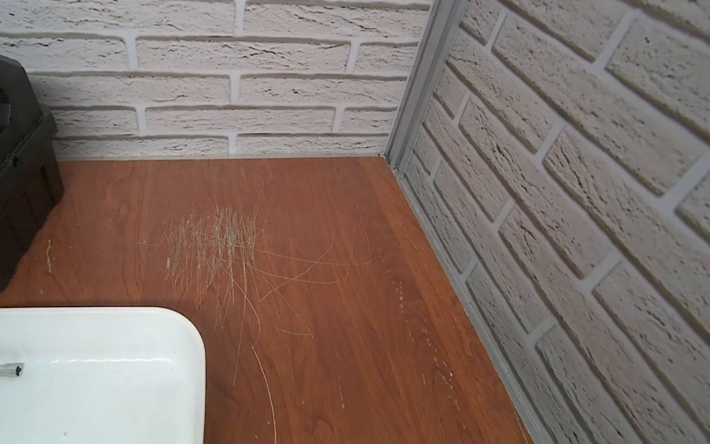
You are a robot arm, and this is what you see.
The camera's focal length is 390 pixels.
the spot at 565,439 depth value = 44.6 centimetres
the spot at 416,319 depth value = 47.7 centimetres
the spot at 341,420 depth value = 36.9 centimetres
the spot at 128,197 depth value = 49.5 centimetres
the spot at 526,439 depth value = 41.0 centimetres
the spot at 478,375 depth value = 44.5 centimetres
